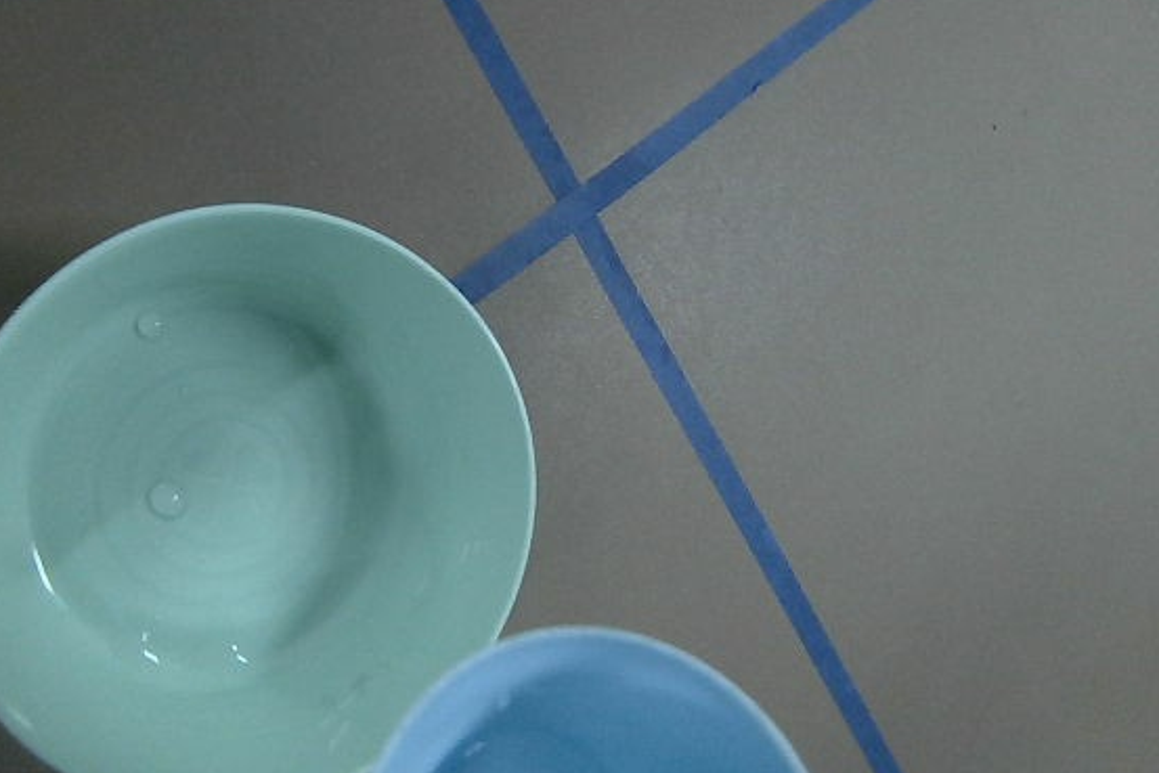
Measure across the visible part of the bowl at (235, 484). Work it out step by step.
Real size ≈ 11.9 cm
Edge pixels: (9, 728), (445, 278)
Apparent size = √((445 - 9)² + (728 - 278)²) = 627 px
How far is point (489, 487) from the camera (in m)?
0.228
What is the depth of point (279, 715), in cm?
21.8
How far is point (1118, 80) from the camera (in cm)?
41.1
